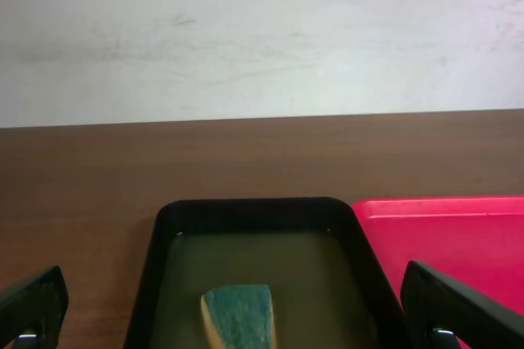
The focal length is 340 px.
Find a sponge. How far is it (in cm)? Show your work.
Location: (237, 305)
Endpoints: (203, 316), (273, 316)
Size in pixels = 273 - 203 = 70 px
Real size ≈ 5.1 cm
Distance from the camera = focal length * real size / size in pixels = 340 * 5.1 / 70 = 24.8 cm
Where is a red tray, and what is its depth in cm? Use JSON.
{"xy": [494, 239], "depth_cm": 34.7}
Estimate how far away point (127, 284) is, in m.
0.305
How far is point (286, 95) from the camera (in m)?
0.617
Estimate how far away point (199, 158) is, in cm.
50.6
